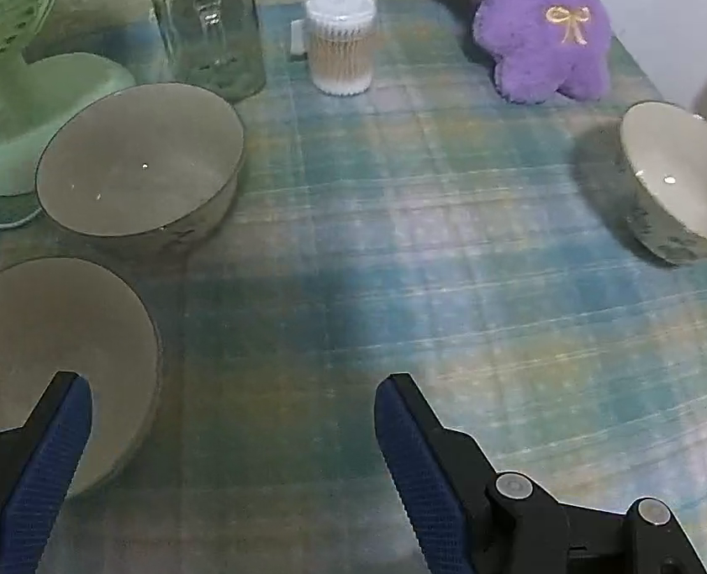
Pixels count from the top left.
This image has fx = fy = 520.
The spot at [210, 51] is at a depth of 330 mm.
From the camera's viewpoint, the closer of the spot at [627, 172] and the spot at [611, 228] is the spot at [627, 172].
distance from the spot at [210, 51] to the spot at [666, 313] is roughly 366 mm
From the camera, the spot at [666, 313] is more distant than the spot at [601, 490] by 57 mm.
The distance between the lens and the spot at [165, 421] is 259 mm.
Measured point to point, the spot at [165, 421] and the spot at [110, 146] are 176 mm apart.
From the look of it, the spot at [110, 146] is 294 mm from the camera.
